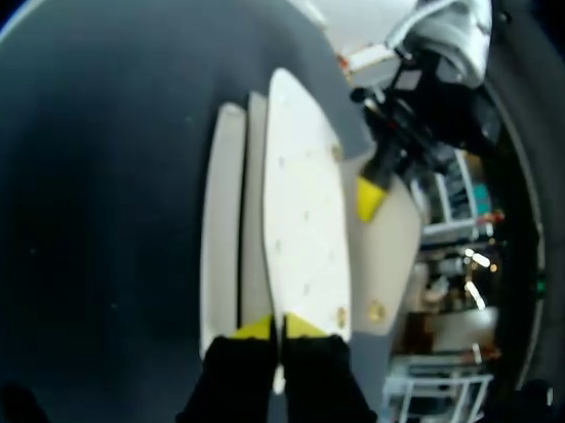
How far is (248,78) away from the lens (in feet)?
0.668

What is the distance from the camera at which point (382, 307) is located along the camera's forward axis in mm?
158

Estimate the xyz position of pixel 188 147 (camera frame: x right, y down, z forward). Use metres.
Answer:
(-0.063, -0.044, 0.134)

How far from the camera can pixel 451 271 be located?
2769mm

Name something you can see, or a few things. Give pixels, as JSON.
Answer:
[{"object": "white bag panel", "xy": [303, 213]}]

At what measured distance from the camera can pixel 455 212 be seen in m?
1.924

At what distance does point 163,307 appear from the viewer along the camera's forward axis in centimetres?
9.9

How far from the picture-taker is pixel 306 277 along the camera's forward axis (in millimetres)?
124

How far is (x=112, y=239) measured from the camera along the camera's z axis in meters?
0.086

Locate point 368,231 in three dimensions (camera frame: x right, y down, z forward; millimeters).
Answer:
(82, 18, 197)

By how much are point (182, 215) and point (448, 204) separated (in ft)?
8.946

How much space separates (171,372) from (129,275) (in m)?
0.062

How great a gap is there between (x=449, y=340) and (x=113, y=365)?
4.327 meters

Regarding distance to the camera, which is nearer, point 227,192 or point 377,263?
point 227,192

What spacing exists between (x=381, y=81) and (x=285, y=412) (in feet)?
12.124

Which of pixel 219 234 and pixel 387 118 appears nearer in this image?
pixel 219 234

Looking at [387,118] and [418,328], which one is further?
[418,328]

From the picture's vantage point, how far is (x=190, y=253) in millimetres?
121
